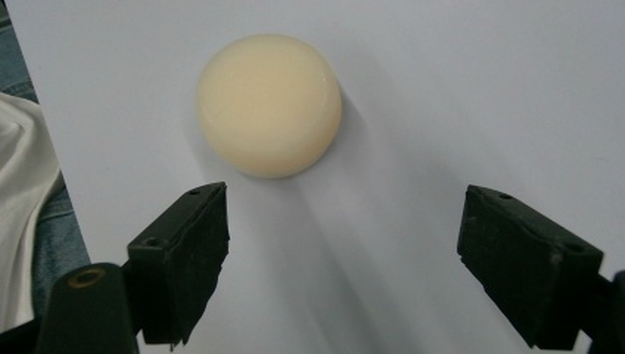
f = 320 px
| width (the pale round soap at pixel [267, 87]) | 6.3 centimeters |
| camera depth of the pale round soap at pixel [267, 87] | 14.2 centimeters |
